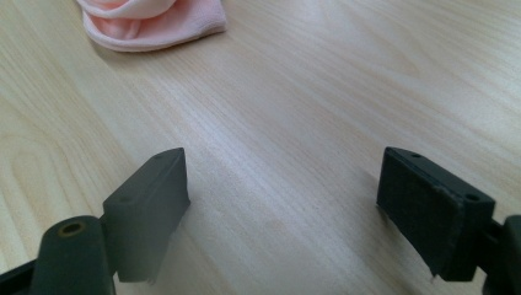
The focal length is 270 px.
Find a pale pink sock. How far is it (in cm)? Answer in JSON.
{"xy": [129, 25], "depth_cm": 13.7}
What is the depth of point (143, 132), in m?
0.121
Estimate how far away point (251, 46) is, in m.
0.148
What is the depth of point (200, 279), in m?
0.092
